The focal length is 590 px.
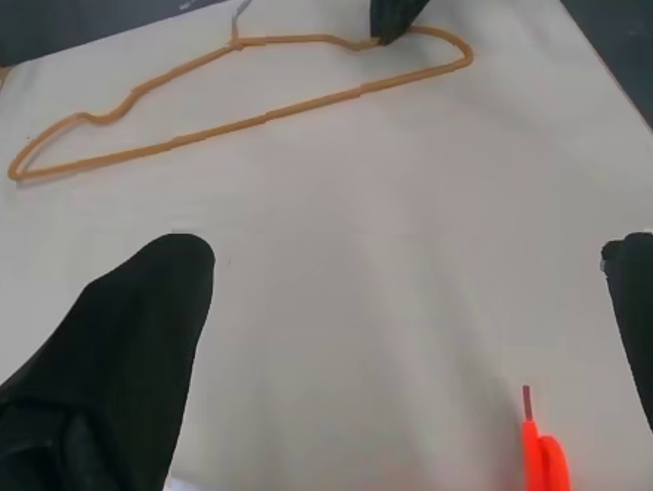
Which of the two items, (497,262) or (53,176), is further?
(53,176)

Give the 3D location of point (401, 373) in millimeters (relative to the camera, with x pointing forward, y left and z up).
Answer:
(220, -28, -48)

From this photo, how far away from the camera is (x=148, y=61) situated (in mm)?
415

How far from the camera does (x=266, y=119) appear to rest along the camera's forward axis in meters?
0.335

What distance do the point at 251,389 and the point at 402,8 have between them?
21.0 centimetres

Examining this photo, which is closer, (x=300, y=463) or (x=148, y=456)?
(x=148, y=456)

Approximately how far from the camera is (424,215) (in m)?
0.262

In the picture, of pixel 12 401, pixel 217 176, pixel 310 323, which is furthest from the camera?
pixel 217 176

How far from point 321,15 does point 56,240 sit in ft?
0.721

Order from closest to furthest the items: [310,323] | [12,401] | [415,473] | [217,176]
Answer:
1. [12,401]
2. [415,473]
3. [310,323]
4. [217,176]

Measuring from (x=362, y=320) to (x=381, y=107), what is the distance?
0.434 feet

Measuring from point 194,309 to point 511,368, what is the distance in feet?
0.491

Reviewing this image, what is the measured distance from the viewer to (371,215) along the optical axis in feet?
0.888

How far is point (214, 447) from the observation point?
0.223m

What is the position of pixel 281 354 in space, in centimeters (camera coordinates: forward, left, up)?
(23.9, 1.8, -4.4)

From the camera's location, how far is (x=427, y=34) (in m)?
0.343

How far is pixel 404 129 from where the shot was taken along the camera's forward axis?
0.300 m

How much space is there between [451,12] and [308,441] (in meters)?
0.270

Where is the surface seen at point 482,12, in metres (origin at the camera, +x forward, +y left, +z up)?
(0.343, -0.096, 0.143)

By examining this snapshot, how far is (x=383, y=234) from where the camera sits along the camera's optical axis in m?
0.262

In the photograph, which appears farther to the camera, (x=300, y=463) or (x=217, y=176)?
(x=217, y=176)

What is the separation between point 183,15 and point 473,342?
0.350 meters

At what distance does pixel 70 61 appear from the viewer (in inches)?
17.52
